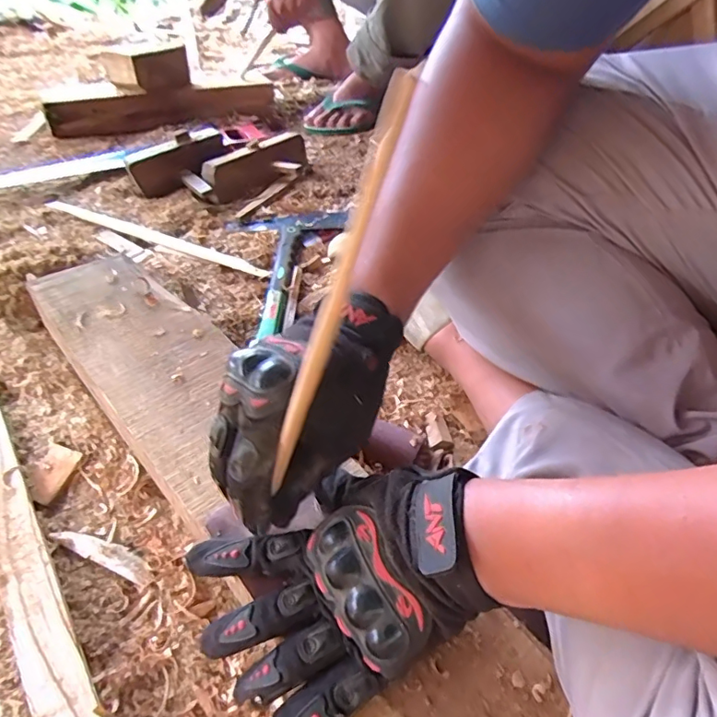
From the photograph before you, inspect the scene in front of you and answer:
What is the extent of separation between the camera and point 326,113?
3.239 feet

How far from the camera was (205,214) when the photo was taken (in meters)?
0.730

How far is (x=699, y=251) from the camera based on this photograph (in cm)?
37.5

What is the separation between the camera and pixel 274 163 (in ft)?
2.609

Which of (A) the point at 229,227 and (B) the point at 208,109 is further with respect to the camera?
(B) the point at 208,109

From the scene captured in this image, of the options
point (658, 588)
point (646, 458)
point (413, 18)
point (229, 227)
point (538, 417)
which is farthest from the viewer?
point (413, 18)

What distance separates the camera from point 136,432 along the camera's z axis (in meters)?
0.419

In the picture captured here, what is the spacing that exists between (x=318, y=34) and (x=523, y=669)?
1317mm

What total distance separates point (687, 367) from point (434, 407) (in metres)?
0.221

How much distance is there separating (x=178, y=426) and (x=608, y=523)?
0.326m

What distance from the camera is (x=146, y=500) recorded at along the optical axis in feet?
1.475

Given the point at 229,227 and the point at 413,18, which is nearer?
the point at 229,227

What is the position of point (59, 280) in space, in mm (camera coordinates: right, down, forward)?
(-321, -84, 561)

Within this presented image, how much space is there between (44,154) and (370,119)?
0.577 metres

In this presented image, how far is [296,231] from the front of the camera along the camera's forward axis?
27.28 inches

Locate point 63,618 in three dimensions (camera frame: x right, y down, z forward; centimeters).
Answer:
(-21.4, 18.9, 37.8)

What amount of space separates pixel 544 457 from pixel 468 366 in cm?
15.2

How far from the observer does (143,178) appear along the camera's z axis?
786 millimetres

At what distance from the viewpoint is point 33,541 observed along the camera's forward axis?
0.415 metres

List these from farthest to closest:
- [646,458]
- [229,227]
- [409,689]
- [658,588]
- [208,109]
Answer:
1. [208,109]
2. [229,227]
3. [646,458]
4. [409,689]
5. [658,588]

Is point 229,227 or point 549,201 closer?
point 549,201

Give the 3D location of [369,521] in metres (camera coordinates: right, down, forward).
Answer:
(0.006, 0.092, 0.296)

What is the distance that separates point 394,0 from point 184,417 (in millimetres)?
688
